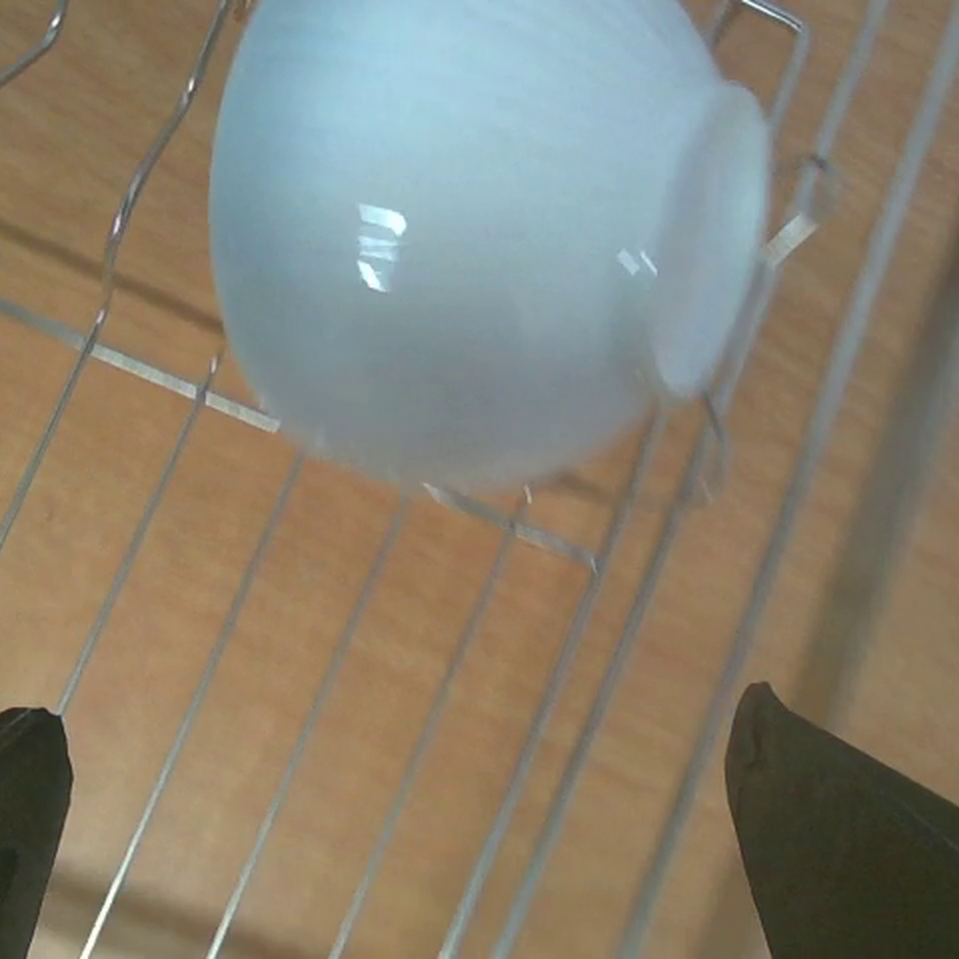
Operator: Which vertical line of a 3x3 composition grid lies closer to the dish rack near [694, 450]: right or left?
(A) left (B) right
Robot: B
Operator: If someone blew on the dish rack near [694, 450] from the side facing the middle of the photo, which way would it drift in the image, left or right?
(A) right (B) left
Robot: A
